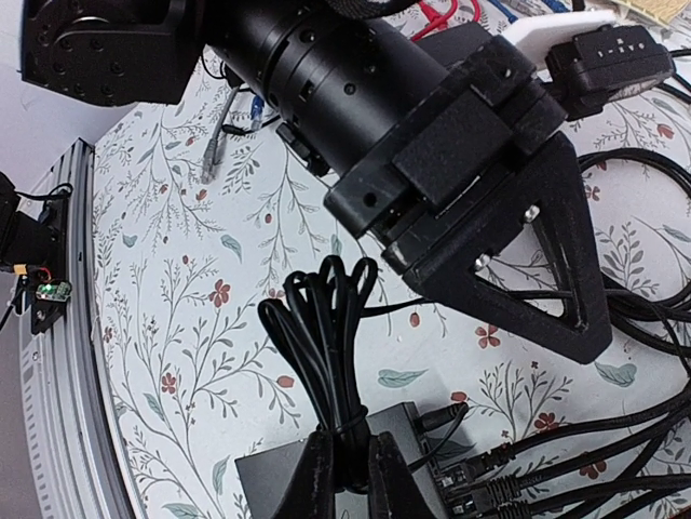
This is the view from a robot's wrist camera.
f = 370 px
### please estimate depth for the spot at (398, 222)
4.1 inches

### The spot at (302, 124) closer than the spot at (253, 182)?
yep

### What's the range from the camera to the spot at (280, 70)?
4.4 inches

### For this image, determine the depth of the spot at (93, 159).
16.1 inches

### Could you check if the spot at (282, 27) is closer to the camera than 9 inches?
yep

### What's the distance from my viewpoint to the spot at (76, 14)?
3.2 inches

